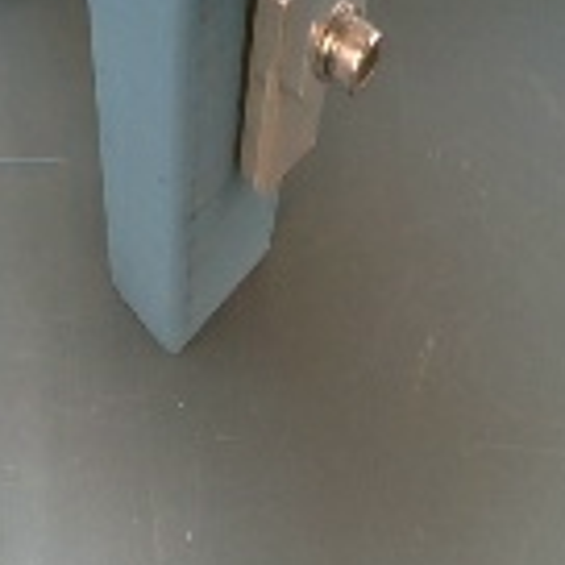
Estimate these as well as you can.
> What's the distance from my viewpoint to the spot at pixel (297,234) in centimetres?
19.1 cm
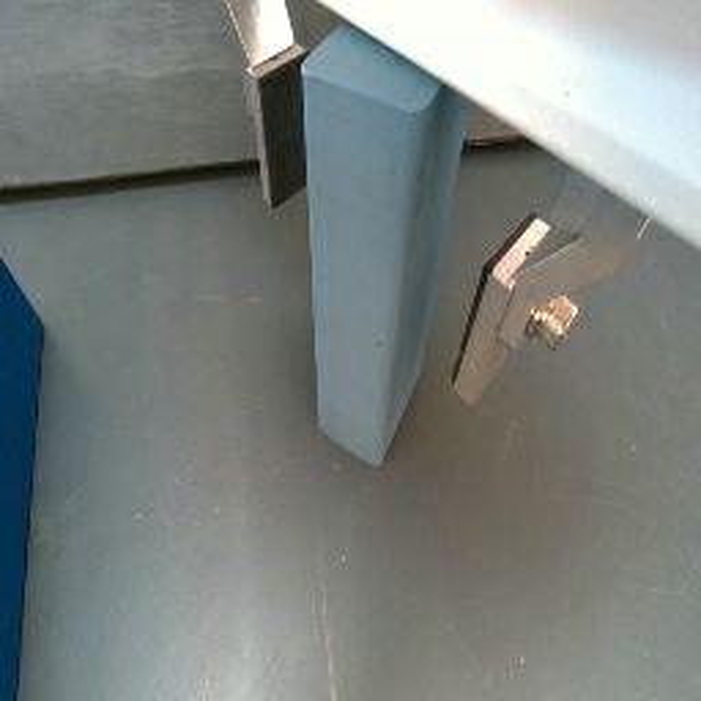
> What's the distance from my viewpoint to the spot at pixel (683,633) in centimetres?
12.8 cm
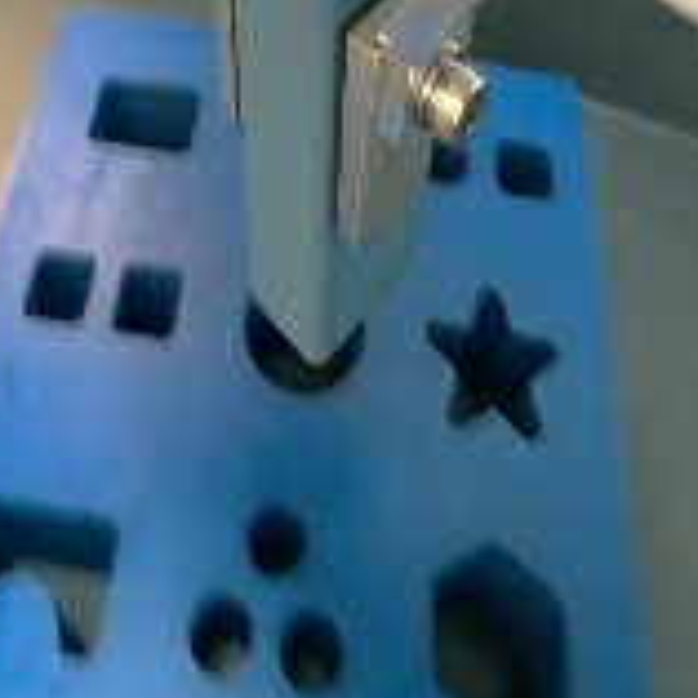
> What's the distance from my viewpoint to the spot at pixel (655,380) in centimetres?
30.9 cm
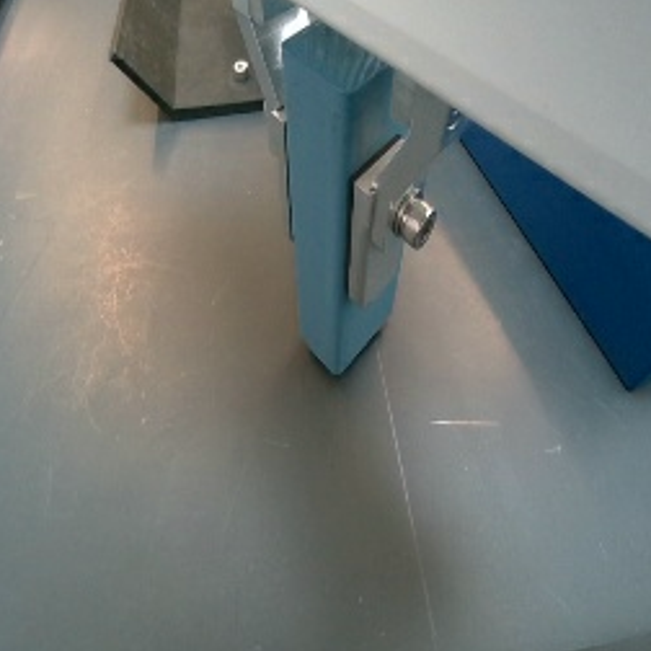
> What's the distance from my viewpoint to the spot at pixel (430,548) in centimetres?
15.3 cm
